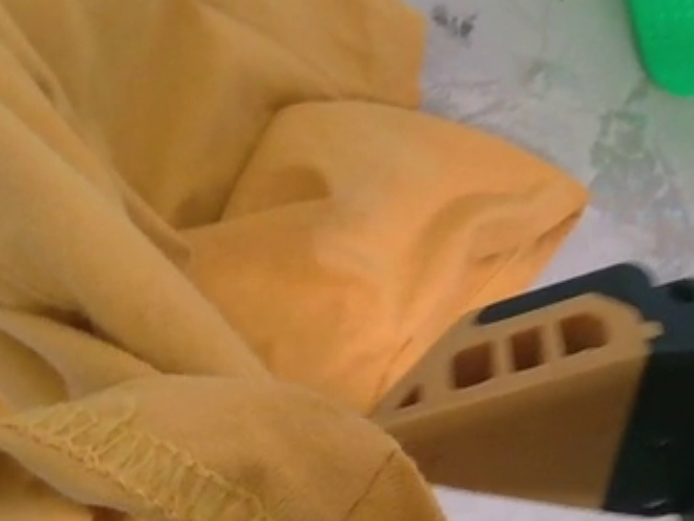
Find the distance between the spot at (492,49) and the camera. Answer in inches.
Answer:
~19 in.
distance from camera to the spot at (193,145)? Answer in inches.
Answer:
~14 in.
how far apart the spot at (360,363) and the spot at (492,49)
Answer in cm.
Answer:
~22 cm.
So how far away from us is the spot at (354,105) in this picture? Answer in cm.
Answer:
~38 cm.
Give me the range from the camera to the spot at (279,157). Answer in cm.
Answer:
~36 cm.
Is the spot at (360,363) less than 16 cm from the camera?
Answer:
No.
